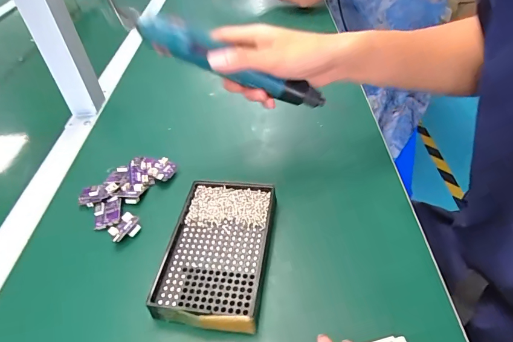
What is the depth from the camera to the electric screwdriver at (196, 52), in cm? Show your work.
Edges: (137, 21), (324, 102)
True span parallel to the image plane ≈ 21.8 cm
Apparent span = sqrt((324 - 137)^2 + (102 - 21)^2) = 204 px
Focal length ≈ 360 px
Depth = focal length * true span / apparent span = 360 * 21.8 / 204 = 38.5 cm
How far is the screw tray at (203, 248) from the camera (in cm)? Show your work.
Edges: (222, 182), (199, 328)
True span parallel to the image plane ≈ 13.8 cm
Apparent span = sqrt((222 - 199)^2 + (328 - 182)^2) = 148 px
Depth = focal length * true span / apparent span = 360 * 13.8 / 148 = 33.6 cm
